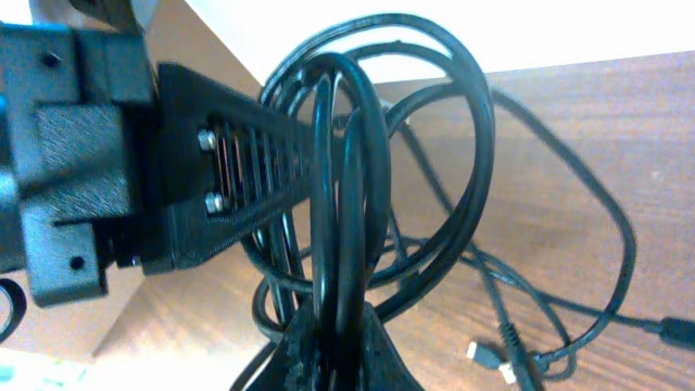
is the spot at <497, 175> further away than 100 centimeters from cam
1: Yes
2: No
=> 2
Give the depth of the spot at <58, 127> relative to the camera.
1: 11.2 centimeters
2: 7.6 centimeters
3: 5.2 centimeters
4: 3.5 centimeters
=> 2
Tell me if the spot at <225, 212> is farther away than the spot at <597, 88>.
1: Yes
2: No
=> 2
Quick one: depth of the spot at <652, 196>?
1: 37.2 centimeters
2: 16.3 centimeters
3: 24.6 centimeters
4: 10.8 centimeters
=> 1
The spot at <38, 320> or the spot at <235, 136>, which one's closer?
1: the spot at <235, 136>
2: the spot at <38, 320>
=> 1
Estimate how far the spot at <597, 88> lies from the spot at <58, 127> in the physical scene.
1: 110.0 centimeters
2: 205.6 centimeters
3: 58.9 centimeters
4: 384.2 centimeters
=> 3
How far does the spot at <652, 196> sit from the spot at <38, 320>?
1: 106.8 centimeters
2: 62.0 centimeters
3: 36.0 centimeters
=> 1
